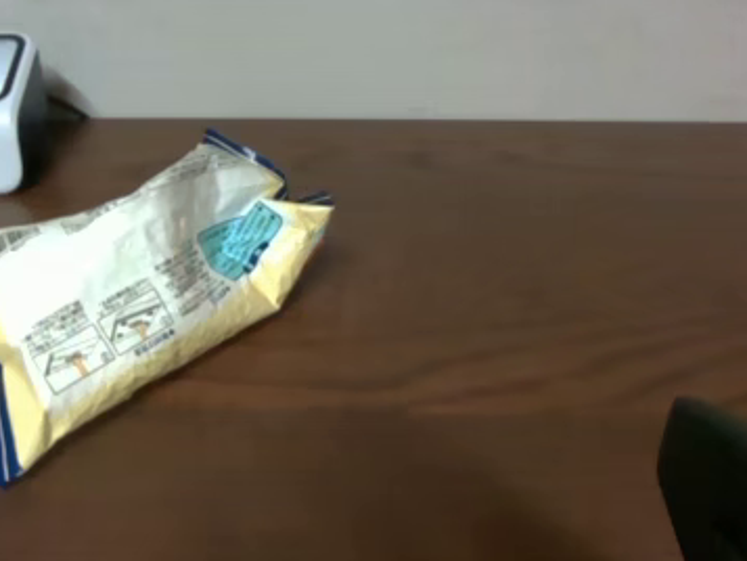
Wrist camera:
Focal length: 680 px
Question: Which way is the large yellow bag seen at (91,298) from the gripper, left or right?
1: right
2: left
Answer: 2

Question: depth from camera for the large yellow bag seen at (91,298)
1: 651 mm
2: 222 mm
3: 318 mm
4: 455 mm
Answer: 3

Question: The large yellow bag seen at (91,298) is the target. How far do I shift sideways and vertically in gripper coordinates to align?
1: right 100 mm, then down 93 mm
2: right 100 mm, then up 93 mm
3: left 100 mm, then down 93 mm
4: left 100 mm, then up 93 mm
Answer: 3

